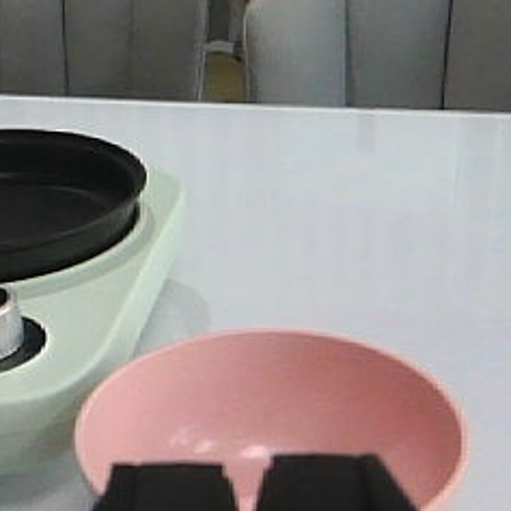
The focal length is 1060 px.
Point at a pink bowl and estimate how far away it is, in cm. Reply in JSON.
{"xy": [236, 399], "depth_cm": 41.3}
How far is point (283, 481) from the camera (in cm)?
11.0
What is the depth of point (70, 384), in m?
0.391
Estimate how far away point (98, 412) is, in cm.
37.1
